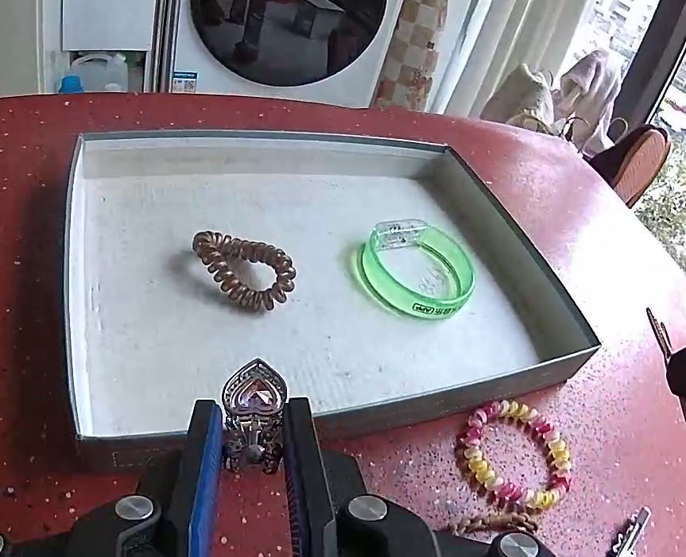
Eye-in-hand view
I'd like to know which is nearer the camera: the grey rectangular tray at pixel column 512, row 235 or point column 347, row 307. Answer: point column 347, row 307
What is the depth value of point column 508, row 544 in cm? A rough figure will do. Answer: 7 cm
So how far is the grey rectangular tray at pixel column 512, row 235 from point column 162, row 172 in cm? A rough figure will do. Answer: 25 cm
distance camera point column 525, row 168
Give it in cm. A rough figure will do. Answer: 52 cm
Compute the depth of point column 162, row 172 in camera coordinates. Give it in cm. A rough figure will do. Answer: 32 cm
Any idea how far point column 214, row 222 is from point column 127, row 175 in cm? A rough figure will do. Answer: 7 cm
